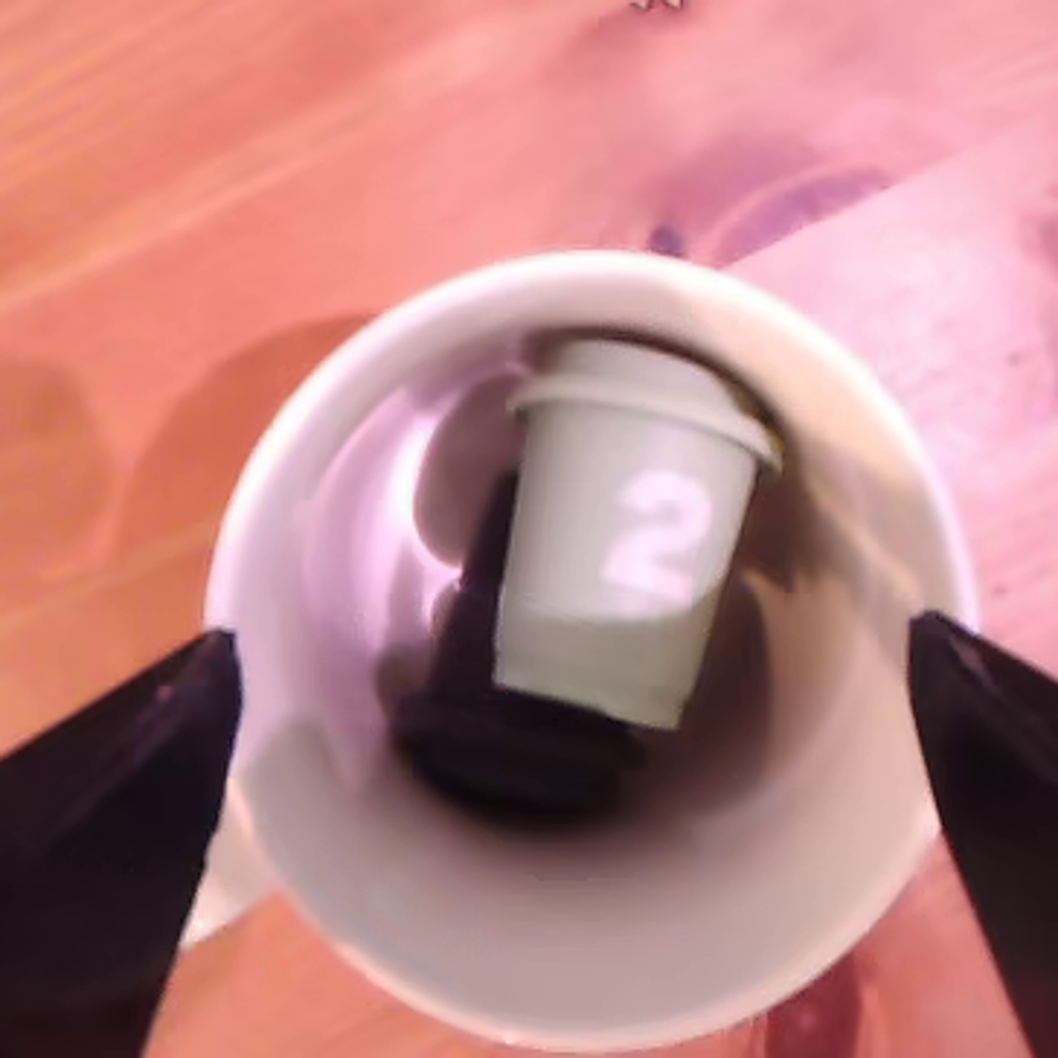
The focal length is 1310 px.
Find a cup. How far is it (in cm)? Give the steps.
Position in the image: (643, 449)
Edge pixels: (567, 701), (667, 352)
Size in the image = √((667 - 567)² + (701 - 352)²) = 363 px
Actual size ≈ 4.5 cm
Depth = focal length × actual size / size in the image = 1310 × 4.5 / 363 = 16.2 cm
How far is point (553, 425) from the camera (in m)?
0.17
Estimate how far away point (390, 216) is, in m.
0.22
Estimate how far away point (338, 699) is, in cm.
17.2
